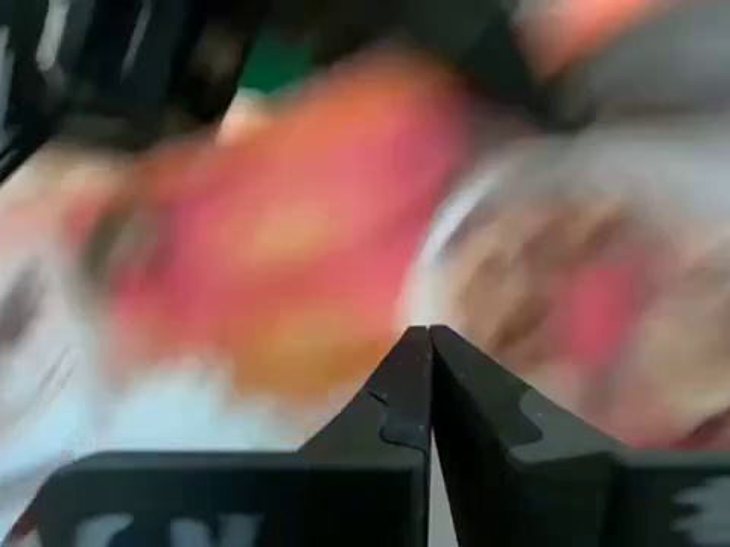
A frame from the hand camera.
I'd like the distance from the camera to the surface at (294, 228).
That's 12 cm.
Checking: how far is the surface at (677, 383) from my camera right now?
Depth: 12 cm.
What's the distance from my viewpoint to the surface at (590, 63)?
Somewhere near 13 cm.
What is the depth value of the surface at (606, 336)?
12 cm from the camera.
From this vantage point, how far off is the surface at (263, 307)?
I'd estimate 12 cm.
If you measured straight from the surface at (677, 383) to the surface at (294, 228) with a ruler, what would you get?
Estimated: 10 cm.
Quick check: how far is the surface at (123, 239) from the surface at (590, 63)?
About 13 cm.
